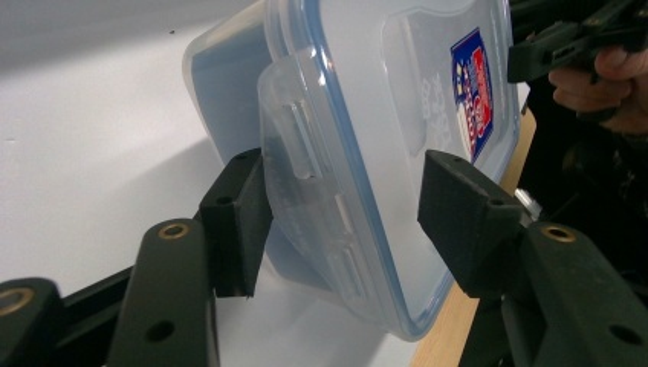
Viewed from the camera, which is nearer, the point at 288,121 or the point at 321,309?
the point at 288,121

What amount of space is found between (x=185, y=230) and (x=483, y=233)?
6.7 centimetres

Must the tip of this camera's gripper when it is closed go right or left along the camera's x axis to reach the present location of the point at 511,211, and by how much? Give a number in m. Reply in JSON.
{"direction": "right", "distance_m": 0.036}

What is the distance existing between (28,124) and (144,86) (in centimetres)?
4.9

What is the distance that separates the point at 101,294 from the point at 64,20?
6.00 inches

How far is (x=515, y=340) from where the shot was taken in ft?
0.215

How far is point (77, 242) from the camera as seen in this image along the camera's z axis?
0.120 m

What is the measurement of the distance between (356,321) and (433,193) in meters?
0.099

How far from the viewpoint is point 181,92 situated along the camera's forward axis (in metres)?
0.170

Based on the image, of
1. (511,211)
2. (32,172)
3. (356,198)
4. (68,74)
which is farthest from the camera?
(68,74)

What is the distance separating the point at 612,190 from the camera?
1.186 feet

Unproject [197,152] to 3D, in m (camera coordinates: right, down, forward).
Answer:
(-0.061, -0.015, 0.161)

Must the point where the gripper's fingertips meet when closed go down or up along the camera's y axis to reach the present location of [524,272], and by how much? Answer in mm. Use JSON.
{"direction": "down", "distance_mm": 23}

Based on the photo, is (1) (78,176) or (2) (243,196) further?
(1) (78,176)

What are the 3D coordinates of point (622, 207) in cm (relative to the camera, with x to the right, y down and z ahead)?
(32.6, 2.6, 35.9)

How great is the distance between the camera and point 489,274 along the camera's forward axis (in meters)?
0.078

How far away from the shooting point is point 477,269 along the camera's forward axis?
78 mm

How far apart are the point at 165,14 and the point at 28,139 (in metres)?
0.101

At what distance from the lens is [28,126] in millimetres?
128

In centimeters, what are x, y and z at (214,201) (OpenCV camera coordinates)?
(-2.6, 0.4, 7.7)

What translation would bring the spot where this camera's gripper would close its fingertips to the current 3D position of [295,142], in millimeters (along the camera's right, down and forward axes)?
(-13, -7, -16)

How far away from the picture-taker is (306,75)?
8.2 cm

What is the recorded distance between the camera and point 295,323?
0.493 ft

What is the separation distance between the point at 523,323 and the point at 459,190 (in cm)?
3.2

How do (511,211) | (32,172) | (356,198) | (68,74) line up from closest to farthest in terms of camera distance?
(511,211) → (356,198) → (32,172) → (68,74)

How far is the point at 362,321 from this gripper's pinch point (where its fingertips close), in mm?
98

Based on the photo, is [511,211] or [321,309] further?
[321,309]
